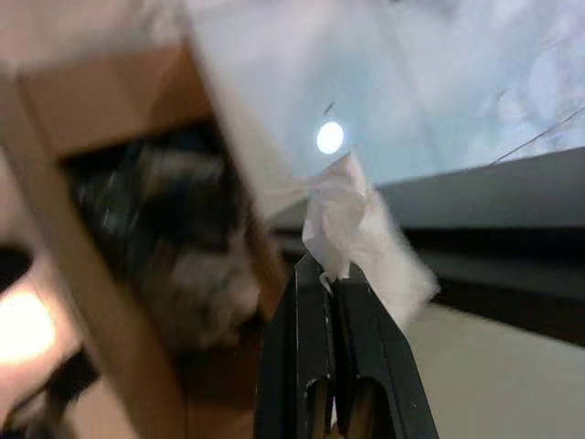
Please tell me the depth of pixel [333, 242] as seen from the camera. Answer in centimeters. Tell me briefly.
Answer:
Maybe 9.0 centimetres.
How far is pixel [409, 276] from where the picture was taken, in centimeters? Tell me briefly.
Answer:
Depth: 13.4 centimetres.
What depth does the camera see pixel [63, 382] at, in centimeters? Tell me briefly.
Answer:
The camera is 59.6 centimetres from pixel [63, 382].
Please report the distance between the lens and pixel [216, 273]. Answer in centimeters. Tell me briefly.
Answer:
Roughly 51.9 centimetres.
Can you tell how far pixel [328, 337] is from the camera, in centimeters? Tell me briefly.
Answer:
7.2 centimetres, roughly.
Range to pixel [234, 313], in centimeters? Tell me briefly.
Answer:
Roughly 57.0 centimetres.
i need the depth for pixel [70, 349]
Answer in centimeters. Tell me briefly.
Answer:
About 64.2 centimetres.
